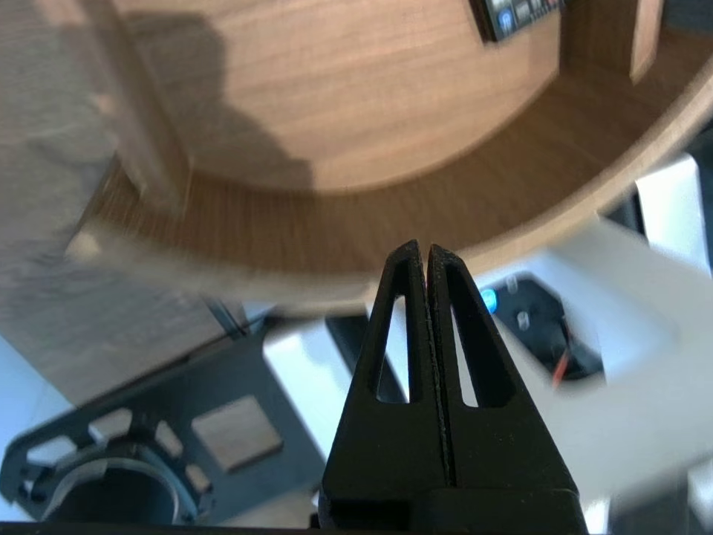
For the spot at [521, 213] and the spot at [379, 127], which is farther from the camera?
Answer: The spot at [379, 127] lies farther out.
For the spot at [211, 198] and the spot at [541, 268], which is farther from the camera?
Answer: The spot at [541, 268] lies farther out.
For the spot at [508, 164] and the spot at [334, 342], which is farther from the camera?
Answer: The spot at [334, 342] lies farther out.
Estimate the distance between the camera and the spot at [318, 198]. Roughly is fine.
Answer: It's roughly 12 in from the lens.
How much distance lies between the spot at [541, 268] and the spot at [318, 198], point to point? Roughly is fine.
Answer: Straight line: 6 in.
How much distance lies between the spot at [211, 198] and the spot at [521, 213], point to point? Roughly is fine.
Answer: About 7 in, straight-line.
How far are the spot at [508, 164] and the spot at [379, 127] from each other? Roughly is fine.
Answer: About 3 in apart.
